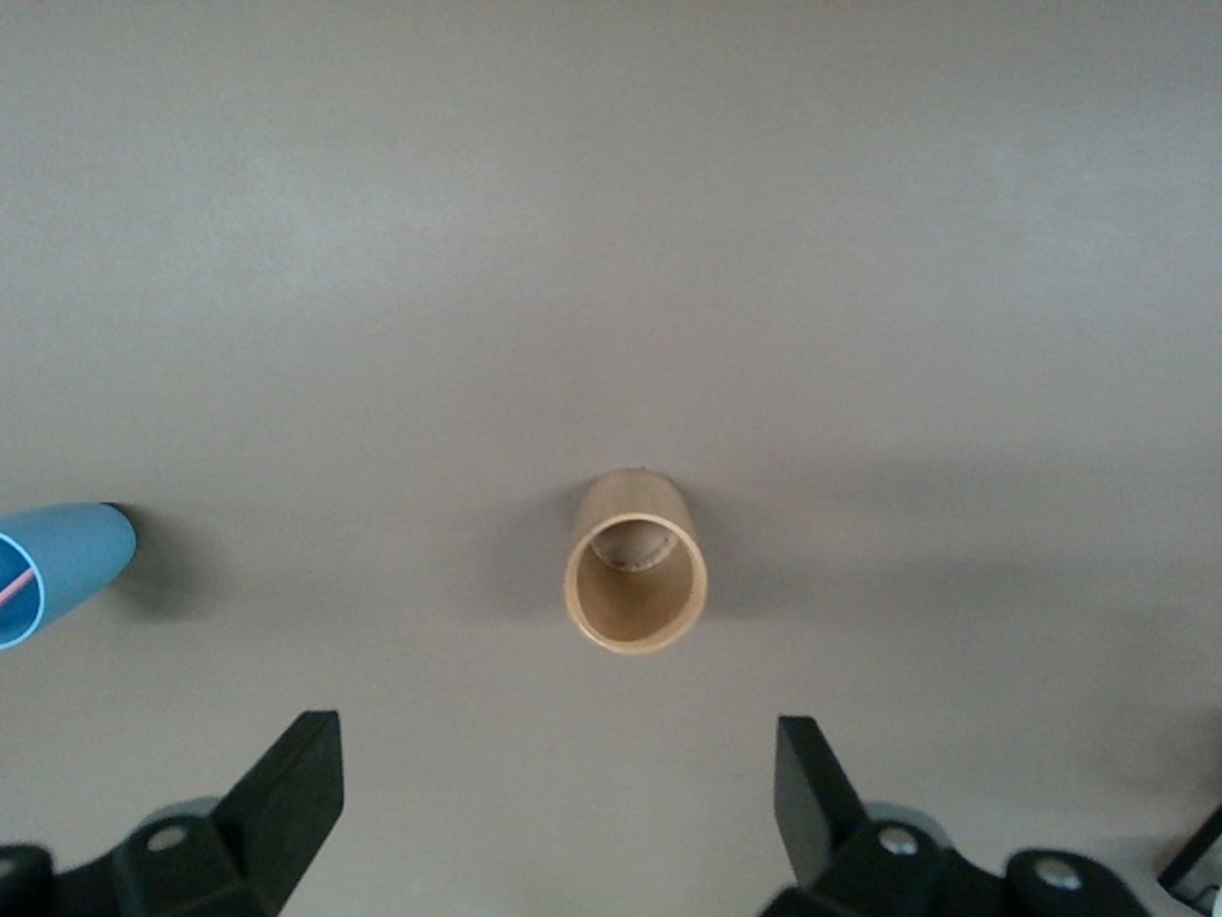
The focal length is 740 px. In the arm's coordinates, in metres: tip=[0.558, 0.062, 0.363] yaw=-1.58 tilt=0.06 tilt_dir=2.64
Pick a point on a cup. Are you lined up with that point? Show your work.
Cup: pixel (62, 568)
Going straight down, the gripper lands at: (609, 459)
Offset right in the image ≈ -0.340 m
Offset up in the image ≈ -0.052 m
Image right, in the arm's axes = (cos(yaw), sin(yaw)) = (cos(-1.58), sin(-1.58)) = (-0.009, -1.000)
Image up, in the arm's axes = (-sin(yaw), cos(yaw)) = (1.000, -0.009)
Move = offset right × image right + offset up × image up = -0.340 × (-0.009, -1.000) + (-0.052) × (1.000, -0.009) = (-0.049, 0.340) m
Goal = tip + move = (0.558, 0.062) + (-0.049, 0.340) = (0.509, 0.402) m
Length of the move = √((-0.049)² + 0.340²) = 0.344 m
Lined up (within 0.02 m)? 0.344 ≥ 0.02, so no
